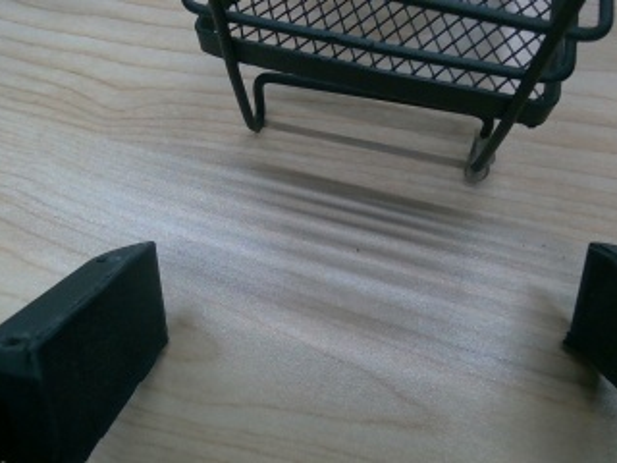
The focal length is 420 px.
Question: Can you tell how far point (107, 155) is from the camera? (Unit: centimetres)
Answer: About 12.2 centimetres.

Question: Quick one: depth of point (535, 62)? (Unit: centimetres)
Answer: About 7.1 centimetres.

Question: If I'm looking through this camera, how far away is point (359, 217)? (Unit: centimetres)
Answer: About 10.8 centimetres.

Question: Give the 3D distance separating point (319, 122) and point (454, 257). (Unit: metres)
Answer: About 0.055 metres.

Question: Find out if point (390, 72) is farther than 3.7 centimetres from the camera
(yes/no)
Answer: Yes.

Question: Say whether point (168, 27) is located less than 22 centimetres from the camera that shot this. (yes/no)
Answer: Yes.

